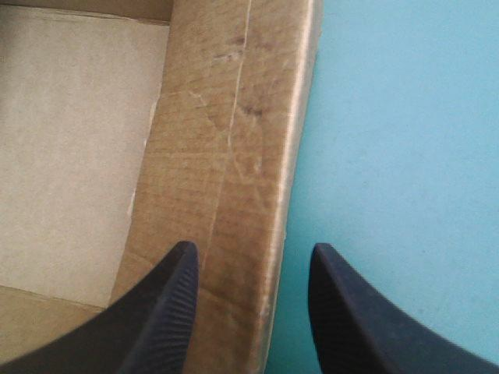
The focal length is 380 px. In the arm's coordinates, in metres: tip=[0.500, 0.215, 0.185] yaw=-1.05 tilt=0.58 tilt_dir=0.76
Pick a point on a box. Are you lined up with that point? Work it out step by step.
Box: pixel (235, 156)
Spot straight below the gripper: (252, 270)
Error right in the picture: about -0.008 m
Error up in the picture: about 0.038 m
Picture right, in the arm's axes = (cos(yaw), sin(yaw)) = (cos(-1.05), sin(-1.05)) = (0.498, -0.867)
Picture up, in the arm's axes = (-sin(yaw), cos(yaw)) = (0.867, 0.498)
Move = error right * picture right + error up * picture up = -0.008 * (0.498, -0.867) + 0.038 * (0.867, 0.498) = (0.029, 0.026) m
New position = tip + move = (0.500, 0.215) + (0.029, 0.026) = (0.529, 0.241) m
Distance to move = sqrt(0.029^2 + 0.026^2) = 0.039 m
Lined up (within 0.02 m)? 0.039 >= 0.02, so no
